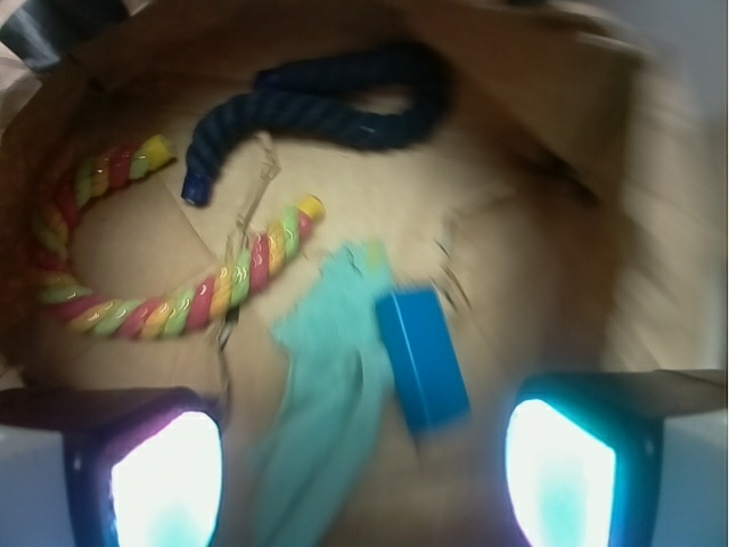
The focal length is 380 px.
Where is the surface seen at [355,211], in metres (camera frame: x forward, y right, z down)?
(0.188, 0.005, -0.034)

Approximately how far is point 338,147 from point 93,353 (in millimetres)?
155

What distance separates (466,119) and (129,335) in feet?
0.641

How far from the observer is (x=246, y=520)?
17.0cm

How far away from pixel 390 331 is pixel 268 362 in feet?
0.201

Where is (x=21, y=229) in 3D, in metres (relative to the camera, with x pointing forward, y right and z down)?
(0.162, -0.150, -0.023)

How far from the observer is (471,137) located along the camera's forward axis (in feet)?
0.631

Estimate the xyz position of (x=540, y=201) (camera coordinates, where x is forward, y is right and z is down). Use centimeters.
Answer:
(18.8, 9.9, -4.0)

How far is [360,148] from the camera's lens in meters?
0.190

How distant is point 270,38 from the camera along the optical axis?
16.9 centimetres

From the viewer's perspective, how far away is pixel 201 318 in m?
0.162

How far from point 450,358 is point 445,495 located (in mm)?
70

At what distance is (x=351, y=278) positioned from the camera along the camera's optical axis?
181mm

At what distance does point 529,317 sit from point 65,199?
0.232 meters

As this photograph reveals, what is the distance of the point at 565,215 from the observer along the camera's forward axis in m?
0.185

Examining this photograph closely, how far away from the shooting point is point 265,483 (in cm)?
16.3

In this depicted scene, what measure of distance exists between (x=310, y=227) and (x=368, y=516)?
13.9cm

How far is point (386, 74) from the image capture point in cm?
17.8
